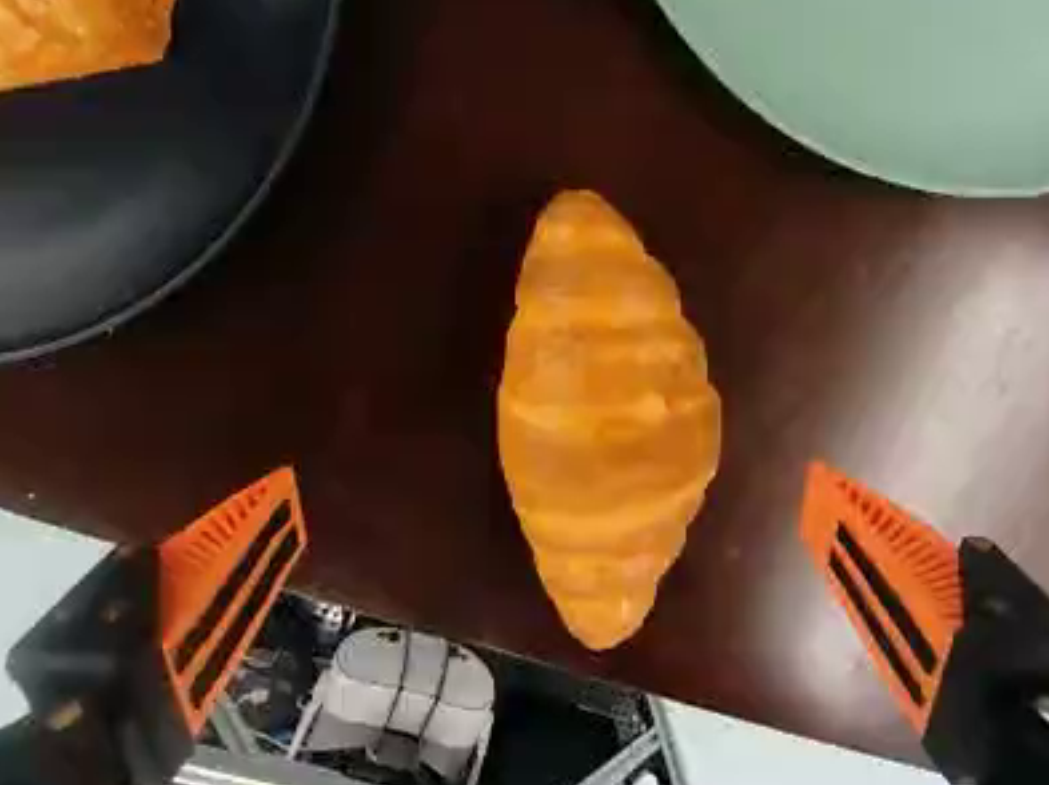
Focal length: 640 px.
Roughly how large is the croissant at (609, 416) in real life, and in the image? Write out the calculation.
Physical size: about 13.9 cm
Edge pixels: (609, 206), (609, 647)
Size in pixels = 647 - 206 = 441 px
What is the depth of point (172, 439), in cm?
21.5
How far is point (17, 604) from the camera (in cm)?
100.6
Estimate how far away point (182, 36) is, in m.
0.188
